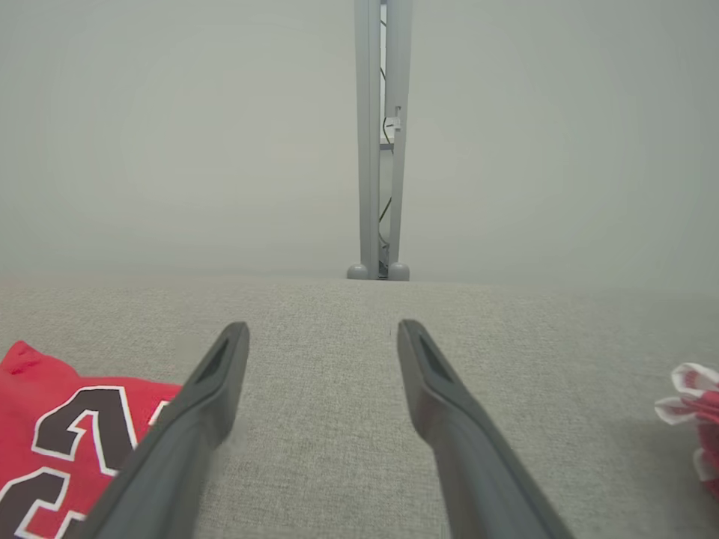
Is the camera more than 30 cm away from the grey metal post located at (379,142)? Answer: yes
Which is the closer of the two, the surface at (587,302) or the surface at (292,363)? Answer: the surface at (292,363)
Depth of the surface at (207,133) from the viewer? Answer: 61.7 cm
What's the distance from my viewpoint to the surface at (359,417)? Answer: 22.6 cm
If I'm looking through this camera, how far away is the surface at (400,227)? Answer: 68.4 cm
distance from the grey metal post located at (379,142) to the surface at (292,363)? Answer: 45.2 cm
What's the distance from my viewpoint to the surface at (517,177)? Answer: 62.5 cm
